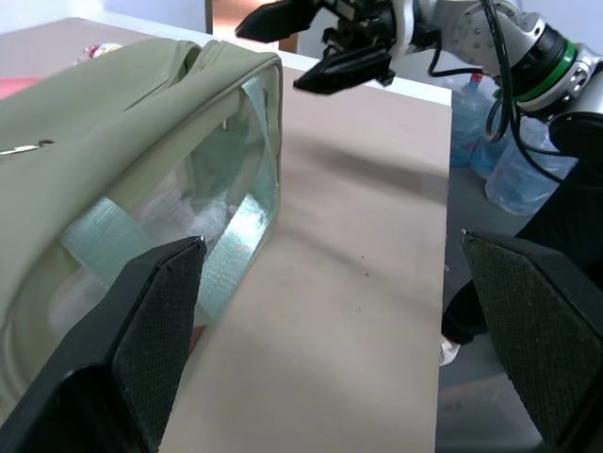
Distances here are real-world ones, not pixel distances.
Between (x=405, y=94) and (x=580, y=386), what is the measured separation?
0.660 m

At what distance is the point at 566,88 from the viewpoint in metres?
0.315

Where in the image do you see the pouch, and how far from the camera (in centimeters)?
(141,142), 15.6 centimeters

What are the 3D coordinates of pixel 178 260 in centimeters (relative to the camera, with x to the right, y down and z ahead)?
(-2.8, 0.7, 8.4)

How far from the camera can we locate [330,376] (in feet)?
0.789

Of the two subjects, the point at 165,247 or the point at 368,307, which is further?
the point at 368,307

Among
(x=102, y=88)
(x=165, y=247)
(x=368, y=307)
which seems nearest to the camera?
(x=165, y=247)

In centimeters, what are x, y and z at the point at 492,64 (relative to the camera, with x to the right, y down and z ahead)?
(16.6, -14.2, 31.9)

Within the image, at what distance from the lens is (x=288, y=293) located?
0.289m

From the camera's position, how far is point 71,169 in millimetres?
138

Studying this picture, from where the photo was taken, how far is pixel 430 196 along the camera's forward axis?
40.9 centimetres

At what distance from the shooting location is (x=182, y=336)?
0.083 metres

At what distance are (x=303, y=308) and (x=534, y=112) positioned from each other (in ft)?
0.926

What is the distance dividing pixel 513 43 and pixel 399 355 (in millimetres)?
267

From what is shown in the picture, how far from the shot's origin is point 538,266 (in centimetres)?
7.2

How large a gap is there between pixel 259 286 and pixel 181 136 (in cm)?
14.6

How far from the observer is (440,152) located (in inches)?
19.38

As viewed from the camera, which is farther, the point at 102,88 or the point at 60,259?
the point at 102,88
